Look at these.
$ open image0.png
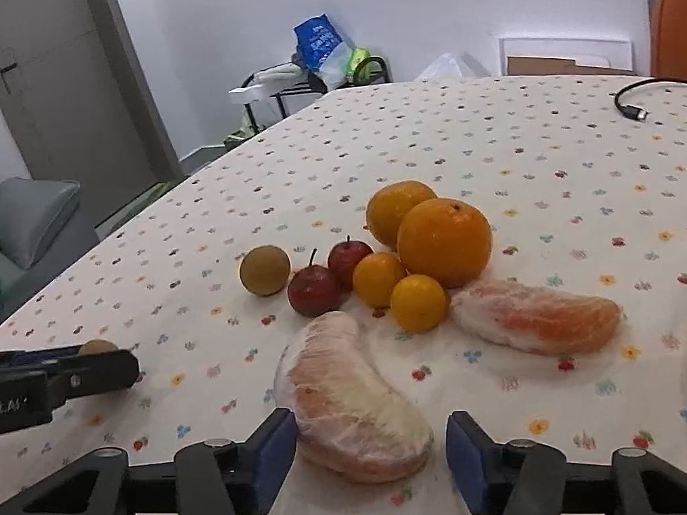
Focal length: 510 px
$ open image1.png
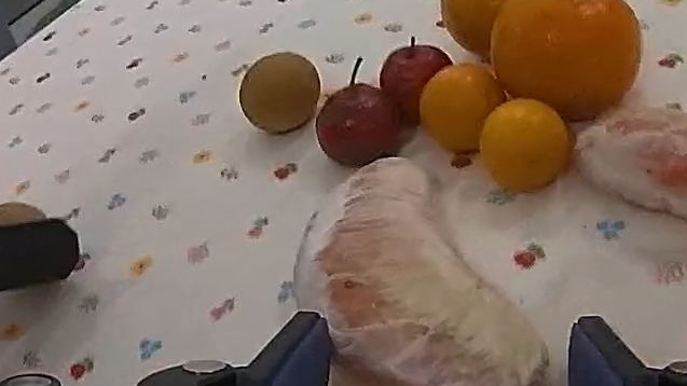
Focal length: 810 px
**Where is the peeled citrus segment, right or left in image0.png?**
right

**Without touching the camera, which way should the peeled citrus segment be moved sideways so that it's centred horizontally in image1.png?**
left

